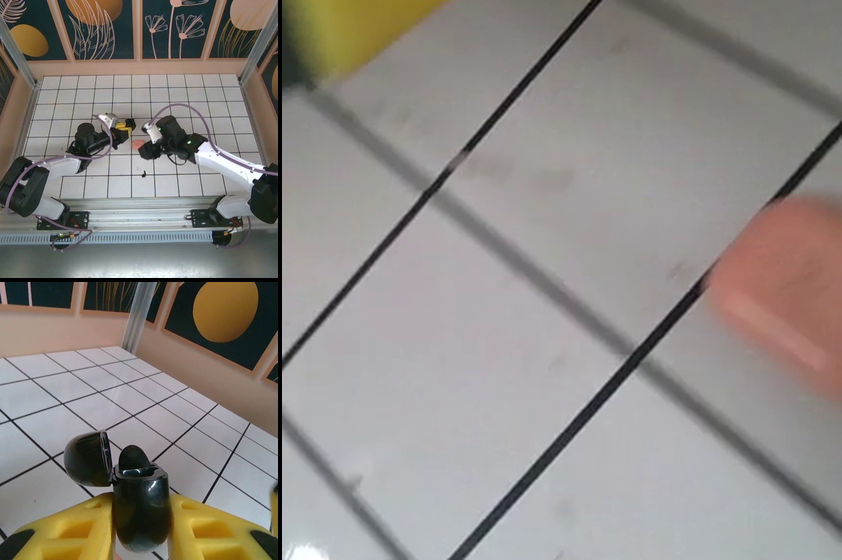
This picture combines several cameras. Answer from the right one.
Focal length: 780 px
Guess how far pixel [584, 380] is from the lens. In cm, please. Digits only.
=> 25.1
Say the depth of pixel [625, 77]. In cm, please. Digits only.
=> 28.3
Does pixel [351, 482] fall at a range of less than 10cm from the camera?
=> Nope
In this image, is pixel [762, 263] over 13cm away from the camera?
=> Yep
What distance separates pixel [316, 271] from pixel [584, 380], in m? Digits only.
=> 0.114
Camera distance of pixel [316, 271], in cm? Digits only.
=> 28.8
